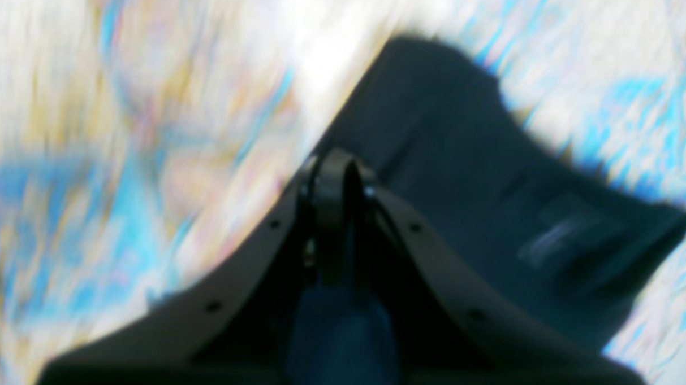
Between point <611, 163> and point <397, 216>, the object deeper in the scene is point <611, 163>.
